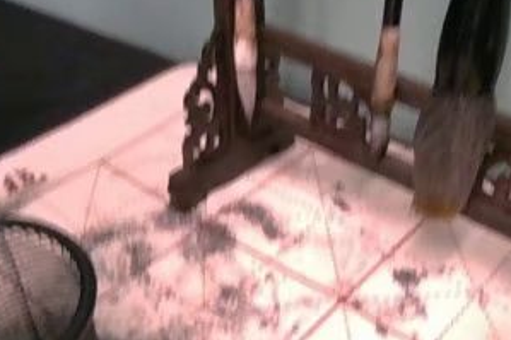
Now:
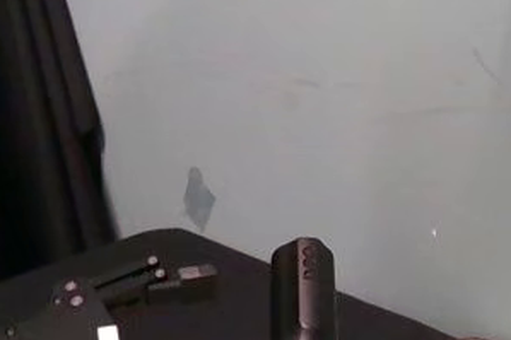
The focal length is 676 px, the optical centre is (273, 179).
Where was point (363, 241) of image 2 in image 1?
out of view
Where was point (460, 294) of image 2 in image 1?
[182, 22]
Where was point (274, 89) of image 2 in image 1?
out of view
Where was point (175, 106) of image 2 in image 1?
out of view
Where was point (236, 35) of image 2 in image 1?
out of view
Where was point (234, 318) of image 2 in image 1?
out of view
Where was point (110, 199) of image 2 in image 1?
out of view
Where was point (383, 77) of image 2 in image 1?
out of view
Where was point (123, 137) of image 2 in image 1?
out of view
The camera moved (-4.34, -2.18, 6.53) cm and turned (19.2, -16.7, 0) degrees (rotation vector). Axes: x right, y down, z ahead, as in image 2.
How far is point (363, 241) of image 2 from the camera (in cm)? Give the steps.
Match in image 1: out of view, so can't triangulate
Depth ≈ 52.7 cm
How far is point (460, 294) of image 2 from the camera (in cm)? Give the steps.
Match in image 1: (182, 22)
Lens distortion: small
With the camera's turn undone = (182, 22) rotated by (-19.2, 16.7, 0) degrees = (382, 253)
Parallax in x = 382 - 460 = -78 px
Pixels from centre = 382 - 273 = 109 px
Depth = (focal length · move right - pixels from centre · move ahead) / parallax = (676 · (-4.34) - 109 · 6.53) / (-78) = (-2933.84 - 711.77) / (-78) = -3645.61 / (-78) = 46.7 cm
